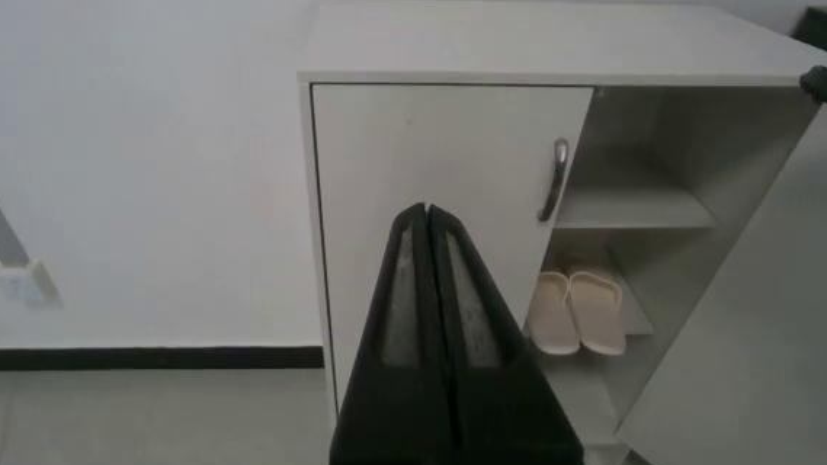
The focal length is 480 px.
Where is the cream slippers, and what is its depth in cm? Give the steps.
Pixel: (582, 307)
Edges: (572, 316), (620, 310)
Apparent size = √((620 − 572)² + (316 − 310)²) = 48 px
Actual size ≈ 7.2 cm
Distance from the camera = focal length × actual size / apparent size = 480 × 7.2 / 48 = 72.0 cm
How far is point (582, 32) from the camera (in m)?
0.436
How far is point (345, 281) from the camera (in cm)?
47.0
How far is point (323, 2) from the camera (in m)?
0.525
